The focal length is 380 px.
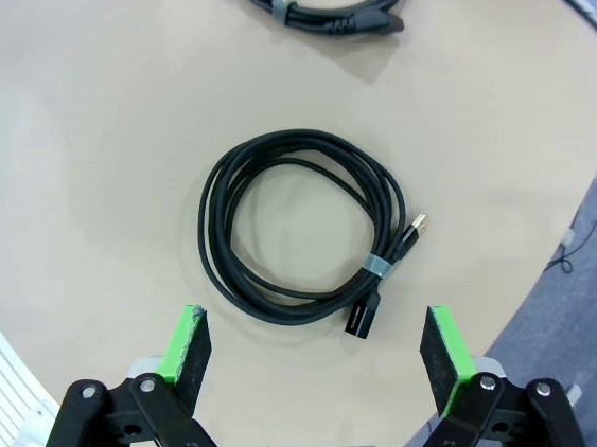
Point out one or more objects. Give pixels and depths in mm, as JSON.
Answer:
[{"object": "desk", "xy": [88, 118], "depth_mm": 286}]

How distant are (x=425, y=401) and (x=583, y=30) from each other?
0.371 meters

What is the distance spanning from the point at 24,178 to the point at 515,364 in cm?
134.8

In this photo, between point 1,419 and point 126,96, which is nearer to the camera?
point 126,96

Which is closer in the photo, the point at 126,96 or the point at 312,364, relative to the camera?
the point at 312,364

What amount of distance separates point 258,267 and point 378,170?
10.7cm

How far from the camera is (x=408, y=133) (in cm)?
26.7

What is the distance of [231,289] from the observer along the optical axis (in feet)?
0.822

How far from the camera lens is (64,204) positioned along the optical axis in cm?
28.1

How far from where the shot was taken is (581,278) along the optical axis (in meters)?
1.068

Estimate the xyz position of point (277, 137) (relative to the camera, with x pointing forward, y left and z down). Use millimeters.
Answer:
(252, 14, -58)

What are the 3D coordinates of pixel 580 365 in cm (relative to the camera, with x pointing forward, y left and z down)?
(104.3, -101.4, 51.8)

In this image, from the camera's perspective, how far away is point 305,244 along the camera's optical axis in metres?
0.266

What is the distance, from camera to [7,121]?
11.57 inches

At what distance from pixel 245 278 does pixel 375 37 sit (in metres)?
0.209

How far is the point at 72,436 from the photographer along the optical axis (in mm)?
69

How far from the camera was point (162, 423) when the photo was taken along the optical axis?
0.254 feet

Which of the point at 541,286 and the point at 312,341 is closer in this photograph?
the point at 312,341
